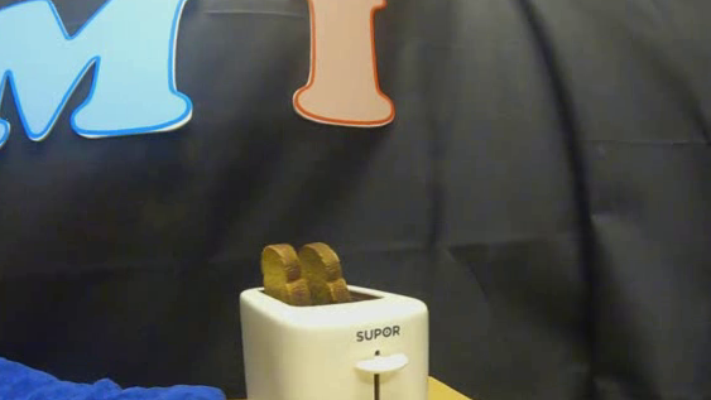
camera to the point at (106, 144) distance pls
Maybe 398 mm.

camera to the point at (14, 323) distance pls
Maybe 329 mm.

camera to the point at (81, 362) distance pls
Maybe 361 mm.

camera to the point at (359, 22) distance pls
Maybe 594 mm.

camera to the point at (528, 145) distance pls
Maybe 567 mm.

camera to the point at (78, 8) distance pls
Maybe 409 mm.

